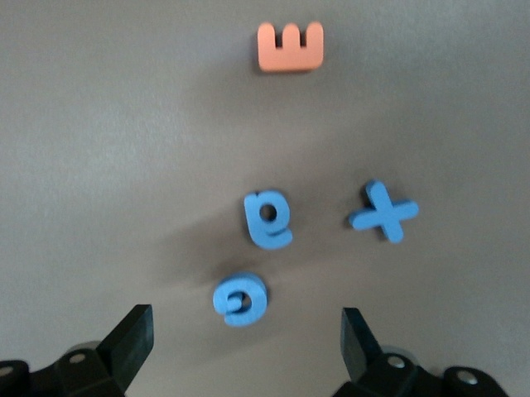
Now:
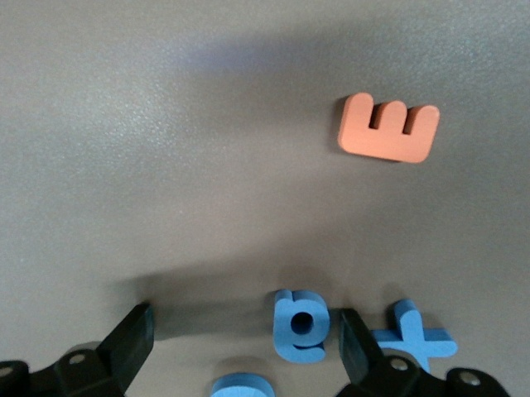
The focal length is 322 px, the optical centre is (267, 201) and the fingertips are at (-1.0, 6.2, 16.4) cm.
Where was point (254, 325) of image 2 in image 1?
[234, 228]
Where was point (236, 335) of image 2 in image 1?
[221, 240]
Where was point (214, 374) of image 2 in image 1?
[211, 279]
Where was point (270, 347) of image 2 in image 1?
[250, 243]
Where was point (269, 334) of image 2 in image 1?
[246, 232]
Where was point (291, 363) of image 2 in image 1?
[268, 250]
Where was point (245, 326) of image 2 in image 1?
[227, 231]
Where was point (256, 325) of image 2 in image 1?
[235, 228]
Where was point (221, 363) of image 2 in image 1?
[215, 268]
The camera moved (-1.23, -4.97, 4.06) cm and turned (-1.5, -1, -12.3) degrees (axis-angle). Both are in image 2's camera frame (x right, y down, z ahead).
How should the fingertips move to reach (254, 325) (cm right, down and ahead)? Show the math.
In image 1: (234, 228)
Lens distortion: small
With the camera's turn undone = (234, 228) rotated by (1.5, 1, 12.3) degrees = (236, 213)
Parallax in y = 213 - 325 = -112 px
Pixels from centre = 213 - 201 = 12 px
Depth = (focal length * move down - pixels from centre * move ahead) / parallax = (322 * (-4.97) - 12 * 4.06) / (-112) = (-1600.34 - 48.72) / (-112) = -1649.06 / (-112) = 14.7 cm
Right of the camera = (x - centre x) * depth / focal length = (254 - 267) * 14.7 / 322 = -0.6 cm
Down from the camera = (y - centre y) * depth / focal length = (325 - 201) * 14.7 / 322 = 5.7 cm
From the fingertips = (right, down, depth) - fingertips = (-0.6, 5.7, 14.7) - (-1.0, 6.2, 16.4) = (0.4, -0.5, -1.7) cm
Between the fingers? yes
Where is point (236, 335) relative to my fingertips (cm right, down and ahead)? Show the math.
In image 1: (221, 240)
Lens distortion: small
With the camera's turn undone = (221, 240) rotated by (1.5, 1, 12.3) degrees = (220, 221)
Parallax in y = 221 - 335 = -114 px
Pixels from centre = 221 - 201 = 20 px
Depth = (focal length * move down - pixels from centre * move ahead) / parallax = (322 * (-4.97) - 20 * 4.06) / (-114) = (-1600.34 - 81.2) / (-114) = -1681.54 / (-114) = 14.8 cm
Right of the camera = (x - centre x) * depth / focal length = (236 - 267) * 14.8 / 322 = -1.4 cm
Down from the camera = (y - centre y) * depth / focal length = (335 - 201) * 14.8 / 322 = 6.2 cm
From the fingertips = (right, down, depth) - fingertips = (-1.4, 6.2, 14.8) - (-1.0, 6.2, 16.4) = (-0.4, 0.0, -1.6) cm
Between the fingers? yes
